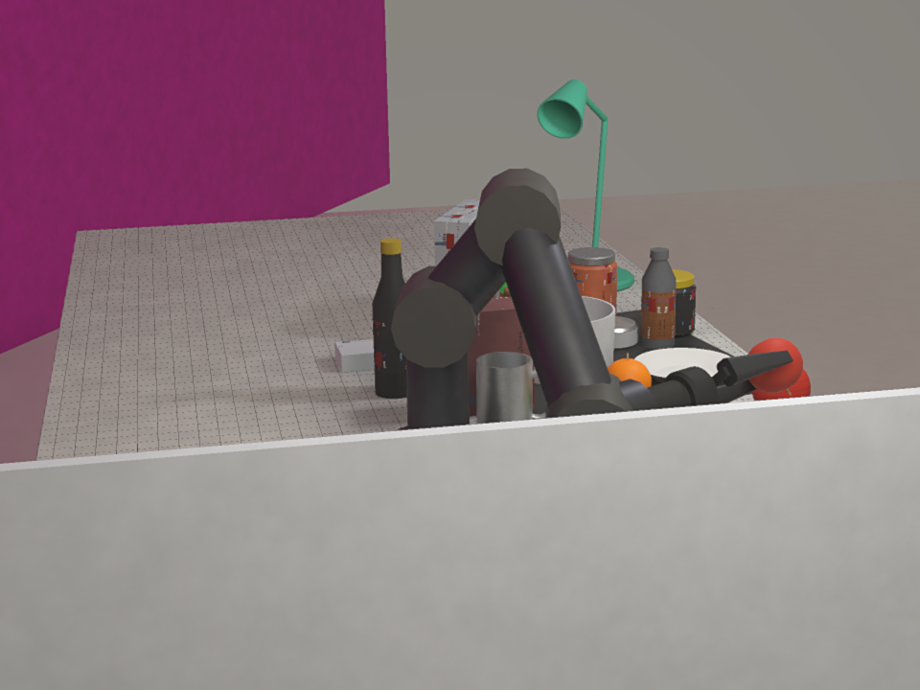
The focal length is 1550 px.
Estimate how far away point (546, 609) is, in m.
1.632
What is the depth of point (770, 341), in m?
1.953
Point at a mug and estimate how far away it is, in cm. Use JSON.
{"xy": [504, 387], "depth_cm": 205.8}
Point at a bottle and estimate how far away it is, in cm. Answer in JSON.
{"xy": [382, 318], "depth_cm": 224.3}
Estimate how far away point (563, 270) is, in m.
1.853
